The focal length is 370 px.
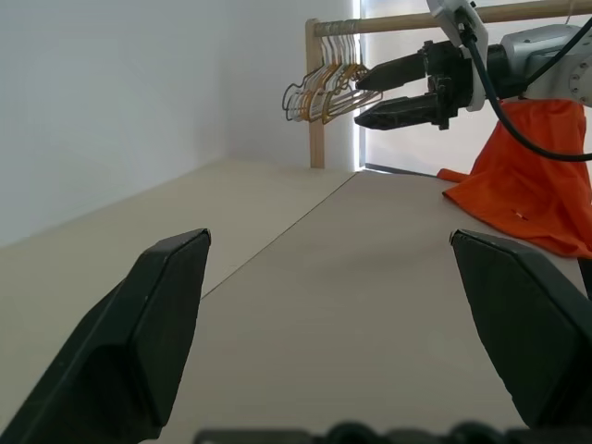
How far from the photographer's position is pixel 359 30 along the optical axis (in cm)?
73.0

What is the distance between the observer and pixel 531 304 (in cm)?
7.0

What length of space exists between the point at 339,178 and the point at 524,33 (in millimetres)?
486

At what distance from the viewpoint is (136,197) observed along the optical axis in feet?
2.415

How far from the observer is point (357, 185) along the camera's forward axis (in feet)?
2.469

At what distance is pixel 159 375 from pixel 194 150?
83.2 centimetres

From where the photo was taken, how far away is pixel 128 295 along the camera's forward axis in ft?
0.216

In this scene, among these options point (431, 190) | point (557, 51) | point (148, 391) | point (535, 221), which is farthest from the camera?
point (431, 190)

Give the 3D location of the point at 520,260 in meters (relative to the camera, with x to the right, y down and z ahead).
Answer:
(0.047, 0.008, 0.075)

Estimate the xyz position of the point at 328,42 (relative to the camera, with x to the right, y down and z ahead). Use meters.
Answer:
(0.072, -0.387, 0.769)

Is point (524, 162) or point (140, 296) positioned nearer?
point (140, 296)

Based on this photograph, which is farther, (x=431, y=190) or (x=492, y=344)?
(x=431, y=190)

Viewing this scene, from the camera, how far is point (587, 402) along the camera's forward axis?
6.1 cm

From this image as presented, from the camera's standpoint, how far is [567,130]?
58.2 cm

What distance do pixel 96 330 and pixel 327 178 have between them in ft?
2.476

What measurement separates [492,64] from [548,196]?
0.328 metres

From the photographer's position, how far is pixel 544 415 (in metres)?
0.066

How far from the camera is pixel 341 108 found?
73.9 cm

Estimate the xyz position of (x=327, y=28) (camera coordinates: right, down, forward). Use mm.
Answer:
(68, -408, 754)

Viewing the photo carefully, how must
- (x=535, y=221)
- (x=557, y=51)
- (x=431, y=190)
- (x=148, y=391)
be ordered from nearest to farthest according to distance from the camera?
1. (x=148, y=391)
2. (x=557, y=51)
3. (x=535, y=221)
4. (x=431, y=190)

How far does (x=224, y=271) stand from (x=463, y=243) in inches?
15.70

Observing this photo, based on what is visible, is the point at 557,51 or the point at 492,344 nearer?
the point at 492,344

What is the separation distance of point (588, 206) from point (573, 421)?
579 mm
